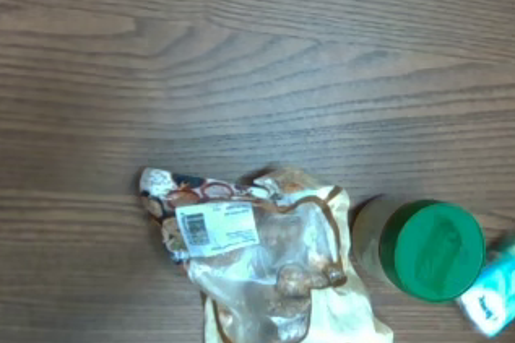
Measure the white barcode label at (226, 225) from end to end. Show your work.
Physical size ≈ 4.8 cm
Edge pixels: (183, 234), (254, 220)
Apparent size = √((254 − 183)² + (234 − 220)²) = 72 px
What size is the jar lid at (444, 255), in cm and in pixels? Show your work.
Physical size ≈ 6.9 cm
Edge pixels: (385, 225), (478, 272)
Apparent size = √((478 − 385)² + (272 − 225)²) = 104 px
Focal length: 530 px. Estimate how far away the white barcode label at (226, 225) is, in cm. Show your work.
Distance = focal length × physical size ÷ apparent size = 530 × 4.8 ÷ 72 = 35.3 cm
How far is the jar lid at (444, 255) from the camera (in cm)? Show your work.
Distance = focal length × physical size ÷ apparent size = 530 × 6.9 ÷ 104 = 35.2 cm
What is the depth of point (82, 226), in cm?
36.6
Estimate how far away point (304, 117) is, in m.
0.398
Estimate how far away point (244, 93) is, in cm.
38.6
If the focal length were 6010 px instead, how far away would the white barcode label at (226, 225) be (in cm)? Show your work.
Distance = focal length × physical size ÷ apparent size = 6010 × 4.8 ÷ 72 = 400.7 cm
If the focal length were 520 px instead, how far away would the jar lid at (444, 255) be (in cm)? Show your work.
Distance = focal length × physical size ÷ apparent size = 520 × 6.9 ÷ 104 = 34.5 cm
